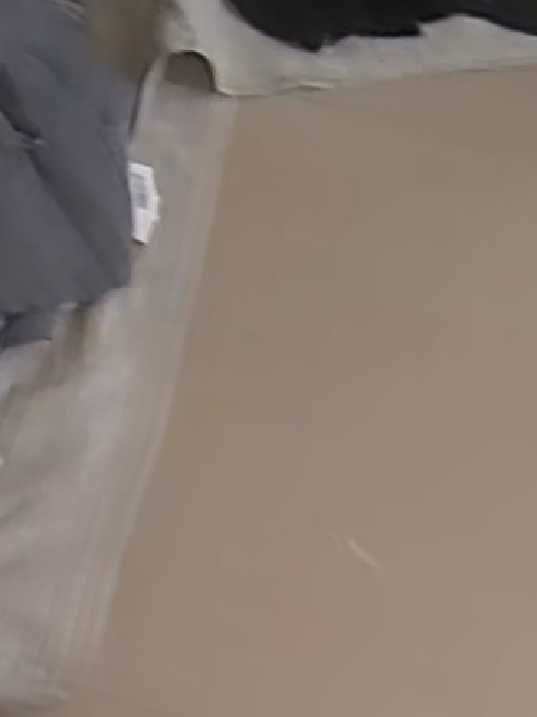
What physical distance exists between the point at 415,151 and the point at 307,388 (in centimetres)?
25.0

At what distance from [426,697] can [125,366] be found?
34.1cm

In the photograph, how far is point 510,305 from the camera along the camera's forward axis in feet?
3.58

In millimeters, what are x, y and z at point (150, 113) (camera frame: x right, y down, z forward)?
(-103, -216, 998)

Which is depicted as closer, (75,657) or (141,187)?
(75,657)

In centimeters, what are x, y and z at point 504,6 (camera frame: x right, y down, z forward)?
(24.5, -36.5, 119.5)

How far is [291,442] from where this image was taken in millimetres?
1041

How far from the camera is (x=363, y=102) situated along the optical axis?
1.10 meters

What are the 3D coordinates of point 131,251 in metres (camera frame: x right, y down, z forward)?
(-0.110, -0.086, 0.922)

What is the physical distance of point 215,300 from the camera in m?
1.05

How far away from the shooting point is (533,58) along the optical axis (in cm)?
114.8

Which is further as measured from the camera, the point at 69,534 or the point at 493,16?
the point at 493,16

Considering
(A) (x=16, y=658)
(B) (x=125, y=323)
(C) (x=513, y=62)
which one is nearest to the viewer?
(A) (x=16, y=658)

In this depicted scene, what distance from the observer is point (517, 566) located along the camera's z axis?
0.99 m

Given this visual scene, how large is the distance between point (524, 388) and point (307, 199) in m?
0.26

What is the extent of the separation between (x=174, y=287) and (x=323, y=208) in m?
0.23

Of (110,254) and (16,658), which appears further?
(110,254)

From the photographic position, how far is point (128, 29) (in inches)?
42.47

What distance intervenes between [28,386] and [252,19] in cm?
48.9

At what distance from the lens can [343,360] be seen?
1070 mm

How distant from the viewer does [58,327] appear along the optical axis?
868 millimetres

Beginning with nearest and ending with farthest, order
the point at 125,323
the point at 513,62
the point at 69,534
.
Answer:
the point at 69,534 → the point at 125,323 → the point at 513,62

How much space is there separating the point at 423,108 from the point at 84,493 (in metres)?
0.53
